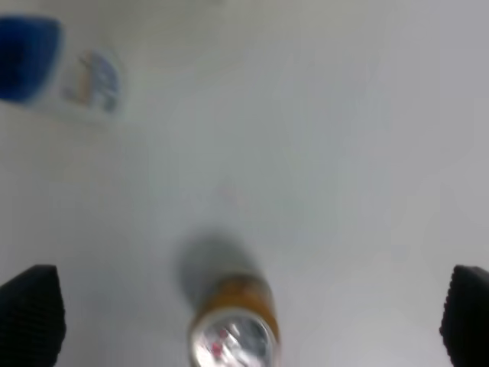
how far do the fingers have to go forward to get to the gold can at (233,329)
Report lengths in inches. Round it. 6 in
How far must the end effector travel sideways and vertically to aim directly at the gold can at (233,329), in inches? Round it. 0 in left; 5 in down
